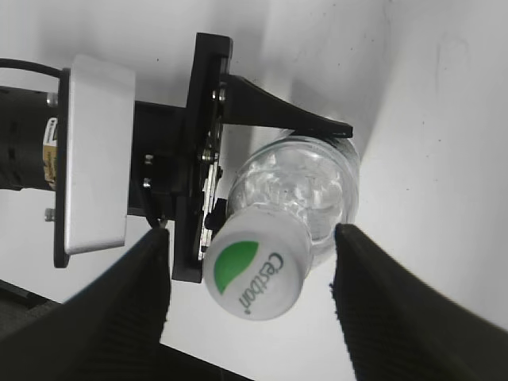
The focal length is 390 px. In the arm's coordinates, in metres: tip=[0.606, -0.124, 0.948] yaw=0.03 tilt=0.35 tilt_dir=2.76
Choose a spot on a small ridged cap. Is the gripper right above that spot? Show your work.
Small ridged cap: pixel (256, 273)
Spot straight below the gripper: (252, 257)
Error right in the picture ≈ 0.004 m
Error up in the picture ≈ 0.000 m
Picture right, in the arm's axes = (cos(yaw), sin(yaw)) = (cos(0.03), sin(0.03)) = (1.000, 0.030)
Picture up, in the arm's axes = (-sin(yaw), cos(yaw)) = (-0.030, 1.000)
Move = error right * picture right + error up * picture up = 0.004 * (1.000, 0.030) + 0.000 * (-0.030, 1.000) = (0.004, 0.000) m
Goal = tip + move = (0.606, -0.124) + (0.004, 0.000) = (0.610, -0.124) m
Distance to move = sqrt(0.004^2 + 0.000^2) = 0.004 m
Lined up (within 0.02 m)? 0.004 < 0.02, so yes
